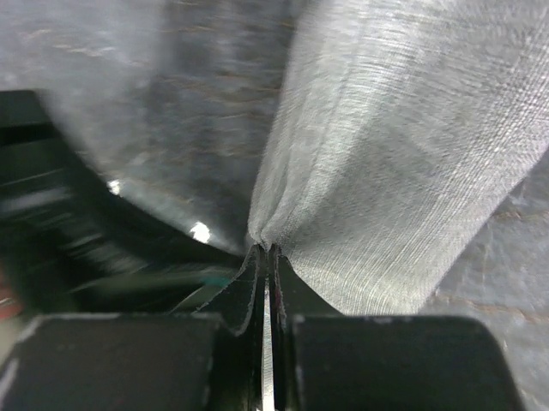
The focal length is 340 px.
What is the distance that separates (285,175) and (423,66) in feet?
0.22

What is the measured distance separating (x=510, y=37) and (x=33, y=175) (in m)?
0.14

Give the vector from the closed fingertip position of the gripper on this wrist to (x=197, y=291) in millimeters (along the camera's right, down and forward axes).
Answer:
(-29, 14, -11)

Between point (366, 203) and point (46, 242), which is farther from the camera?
point (366, 203)

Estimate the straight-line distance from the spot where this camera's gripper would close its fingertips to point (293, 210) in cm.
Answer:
2.2

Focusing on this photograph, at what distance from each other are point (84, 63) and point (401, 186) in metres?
0.15

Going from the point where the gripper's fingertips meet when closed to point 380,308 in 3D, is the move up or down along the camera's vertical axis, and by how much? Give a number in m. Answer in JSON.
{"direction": "down", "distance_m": 0.029}

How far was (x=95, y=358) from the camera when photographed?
3.2cm

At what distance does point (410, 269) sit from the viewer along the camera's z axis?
0.490 feet

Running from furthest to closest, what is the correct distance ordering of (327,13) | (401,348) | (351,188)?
(351,188) > (327,13) > (401,348)

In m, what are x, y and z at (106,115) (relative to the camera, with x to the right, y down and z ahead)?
(-0.081, -0.045, 0.162)

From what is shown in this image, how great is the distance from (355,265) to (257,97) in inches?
3.45

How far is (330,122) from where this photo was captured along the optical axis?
0.13 m

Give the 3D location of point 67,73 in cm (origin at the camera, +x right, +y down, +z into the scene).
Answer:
(-9.8, -6.4, 15.8)

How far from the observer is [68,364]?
3.1 centimetres

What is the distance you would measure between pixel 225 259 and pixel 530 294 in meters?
0.13

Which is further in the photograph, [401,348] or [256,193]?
[256,193]

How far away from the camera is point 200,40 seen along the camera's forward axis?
0.438 feet

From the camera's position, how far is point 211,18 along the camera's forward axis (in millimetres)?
128

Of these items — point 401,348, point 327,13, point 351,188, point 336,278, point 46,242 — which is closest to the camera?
point 401,348

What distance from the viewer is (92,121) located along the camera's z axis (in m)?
0.17

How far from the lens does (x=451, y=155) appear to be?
0.12 metres

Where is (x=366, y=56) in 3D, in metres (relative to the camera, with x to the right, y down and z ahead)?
(0.034, -0.055, 0.121)

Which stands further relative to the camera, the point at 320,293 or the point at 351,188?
the point at 320,293

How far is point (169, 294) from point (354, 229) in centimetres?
8.2

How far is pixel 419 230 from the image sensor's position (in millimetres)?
141

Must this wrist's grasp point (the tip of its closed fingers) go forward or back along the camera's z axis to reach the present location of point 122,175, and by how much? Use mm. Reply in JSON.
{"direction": "forward", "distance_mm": 28}
